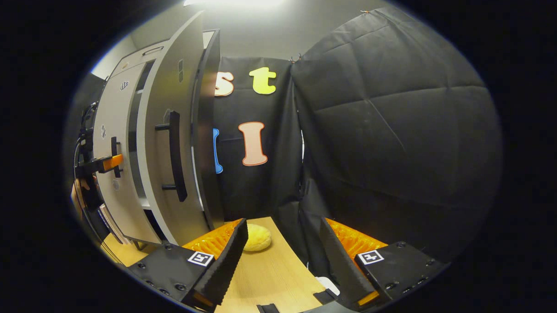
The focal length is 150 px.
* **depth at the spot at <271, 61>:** 92.8 cm
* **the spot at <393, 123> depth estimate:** 37.5 cm
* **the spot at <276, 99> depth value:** 94.9 cm
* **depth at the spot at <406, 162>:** 34.0 cm
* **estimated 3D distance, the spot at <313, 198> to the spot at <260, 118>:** 68.1 cm
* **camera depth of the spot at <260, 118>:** 91.3 cm
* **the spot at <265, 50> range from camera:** 91.4 cm
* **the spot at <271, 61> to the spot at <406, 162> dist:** 115.9 cm
